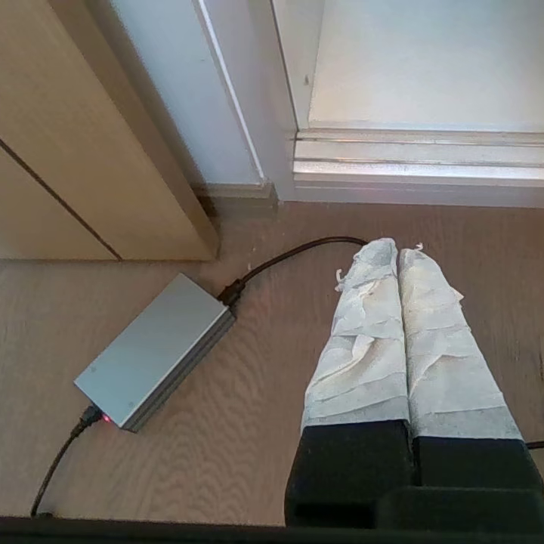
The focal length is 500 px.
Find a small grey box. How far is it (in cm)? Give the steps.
Position in the image: (135, 372)
Endpoints: (101, 409), (210, 296)
Span in pixels = √((210 − 101)² + (409 − 296)²) = 157 px
Actual span ≈ 20.6 cm
Depth = focal length × actual span / span in pixels = 500 × 20.6 / 157 = 65.6 cm
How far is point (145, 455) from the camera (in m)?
0.68
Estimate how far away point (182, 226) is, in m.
0.68
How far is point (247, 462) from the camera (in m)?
0.67
